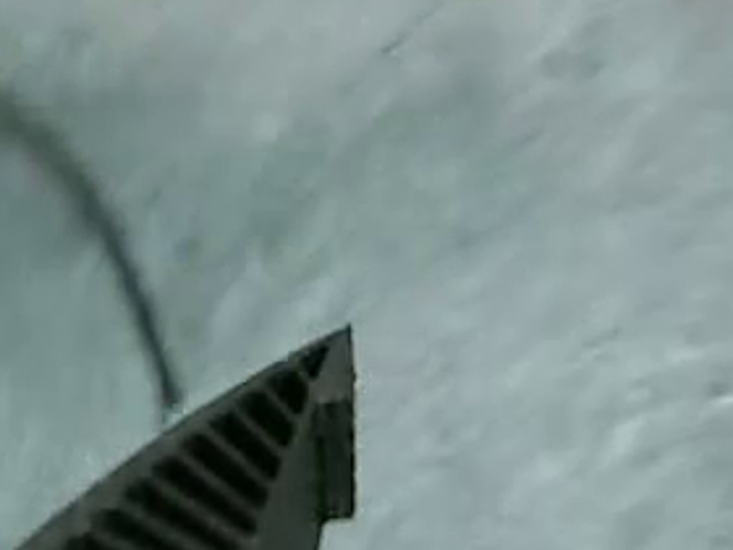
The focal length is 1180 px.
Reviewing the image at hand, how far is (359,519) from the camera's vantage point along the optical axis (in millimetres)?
221

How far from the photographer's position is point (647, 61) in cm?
21.9

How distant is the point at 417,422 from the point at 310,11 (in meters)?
0.08

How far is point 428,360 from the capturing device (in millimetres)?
222

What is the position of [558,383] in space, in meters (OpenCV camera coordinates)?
(0.035, 0.020, 0.216)

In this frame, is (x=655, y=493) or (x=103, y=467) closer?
(x=655, y=493)

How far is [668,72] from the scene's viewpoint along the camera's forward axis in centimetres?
21.8

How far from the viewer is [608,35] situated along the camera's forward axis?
22.1cm

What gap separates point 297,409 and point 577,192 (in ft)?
0.36

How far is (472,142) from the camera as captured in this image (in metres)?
0.22

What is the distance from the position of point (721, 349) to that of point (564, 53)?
0.204ft

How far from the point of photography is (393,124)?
0.746ft

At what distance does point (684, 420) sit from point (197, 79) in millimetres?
114

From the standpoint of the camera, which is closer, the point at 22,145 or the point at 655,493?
the point at 655,493

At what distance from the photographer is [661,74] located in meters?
0.22

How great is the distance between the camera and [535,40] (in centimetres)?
22.3

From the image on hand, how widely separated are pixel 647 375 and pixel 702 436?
14mm

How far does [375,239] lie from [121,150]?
5.5cm

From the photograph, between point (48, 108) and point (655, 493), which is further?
point (48, 108)

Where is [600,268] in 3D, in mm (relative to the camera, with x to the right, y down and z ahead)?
(43, -1, 217)

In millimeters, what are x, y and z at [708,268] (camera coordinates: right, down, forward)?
(62, -1, 213)
